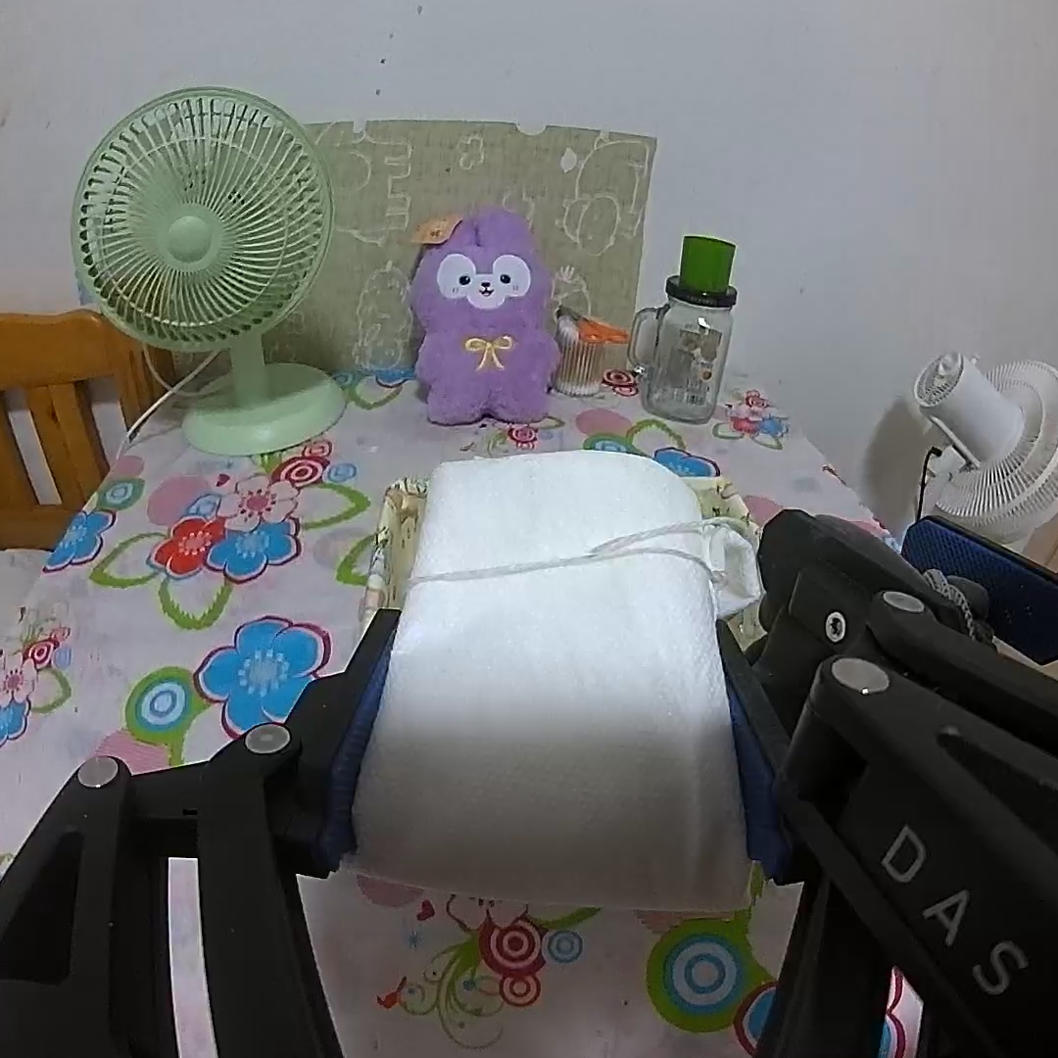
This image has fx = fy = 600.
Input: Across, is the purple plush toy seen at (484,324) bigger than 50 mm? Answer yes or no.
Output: Yes
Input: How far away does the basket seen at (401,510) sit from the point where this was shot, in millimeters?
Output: 303 mm
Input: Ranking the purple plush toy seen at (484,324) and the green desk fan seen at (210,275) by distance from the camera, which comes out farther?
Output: The purple plush toy
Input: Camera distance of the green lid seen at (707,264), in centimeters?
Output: 53.2 cm
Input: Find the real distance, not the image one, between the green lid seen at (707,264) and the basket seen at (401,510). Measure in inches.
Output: 15.2 in
